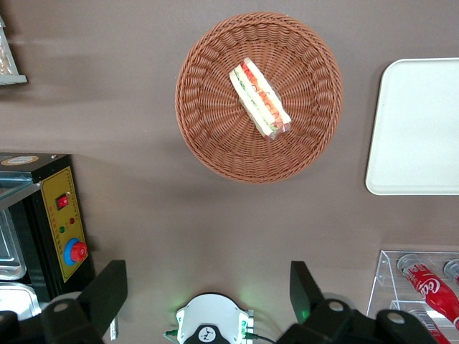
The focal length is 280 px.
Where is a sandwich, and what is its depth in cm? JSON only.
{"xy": [259, 99], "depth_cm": 44.6}
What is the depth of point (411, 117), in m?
0.533
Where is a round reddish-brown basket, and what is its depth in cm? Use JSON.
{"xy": [215, 136], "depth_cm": 55.6}
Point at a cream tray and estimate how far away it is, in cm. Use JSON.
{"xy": [416, 129], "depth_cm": 54.1}
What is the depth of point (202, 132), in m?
0.545
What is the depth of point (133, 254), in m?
0.682
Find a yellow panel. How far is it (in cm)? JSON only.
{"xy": [61, 222], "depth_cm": 56.5}
